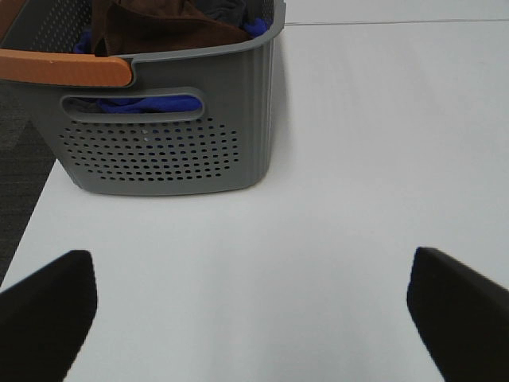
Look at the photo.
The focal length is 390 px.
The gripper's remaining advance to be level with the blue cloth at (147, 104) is 11 inches.
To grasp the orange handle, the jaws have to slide left.
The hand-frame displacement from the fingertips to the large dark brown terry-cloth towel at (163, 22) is 4 inches left, 3 inches up and 16 inches forward.
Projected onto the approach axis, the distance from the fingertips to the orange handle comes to 8 inches.
